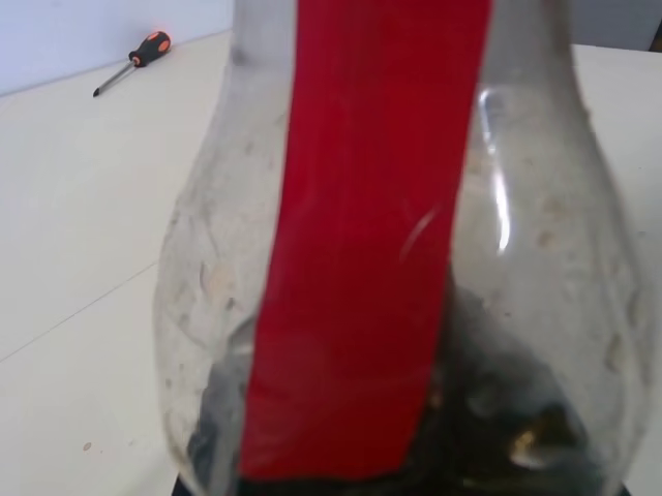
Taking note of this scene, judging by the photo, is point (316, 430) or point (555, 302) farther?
point (555, 302)

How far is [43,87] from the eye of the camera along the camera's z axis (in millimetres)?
498

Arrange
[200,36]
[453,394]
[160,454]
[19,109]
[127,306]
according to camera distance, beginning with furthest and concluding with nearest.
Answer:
[200,36] → [19,109] → [127,306] → [160,454] → [453,394]

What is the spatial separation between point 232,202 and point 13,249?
15.6 cm

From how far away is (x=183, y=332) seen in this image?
165 mm

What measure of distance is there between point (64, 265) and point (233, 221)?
0.395 feet

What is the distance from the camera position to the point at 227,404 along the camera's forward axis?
0.440 ft

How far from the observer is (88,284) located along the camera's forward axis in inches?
9.09

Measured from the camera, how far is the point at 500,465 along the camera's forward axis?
0.290ft

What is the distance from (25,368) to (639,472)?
27.1 centimetres

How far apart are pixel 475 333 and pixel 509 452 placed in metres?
0.059

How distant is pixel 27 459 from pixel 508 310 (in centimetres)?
20.0

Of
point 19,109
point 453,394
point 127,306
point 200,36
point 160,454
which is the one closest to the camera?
point 453,394

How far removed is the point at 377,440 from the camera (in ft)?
0.393

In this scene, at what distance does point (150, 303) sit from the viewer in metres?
0.220

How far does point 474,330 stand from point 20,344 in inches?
8.44

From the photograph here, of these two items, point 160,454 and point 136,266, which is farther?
point 136,266

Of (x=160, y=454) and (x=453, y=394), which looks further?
(x=160, y=454)

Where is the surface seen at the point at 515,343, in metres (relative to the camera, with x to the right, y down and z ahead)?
(0.070, 0.035, 0.154)

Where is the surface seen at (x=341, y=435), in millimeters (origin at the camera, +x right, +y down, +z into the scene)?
(3, 53, 116)

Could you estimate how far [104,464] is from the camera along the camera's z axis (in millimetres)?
156

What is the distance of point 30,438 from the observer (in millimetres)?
165

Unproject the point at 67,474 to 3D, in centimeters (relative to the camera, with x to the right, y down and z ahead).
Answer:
(-10.0, 8.6, 15.4)
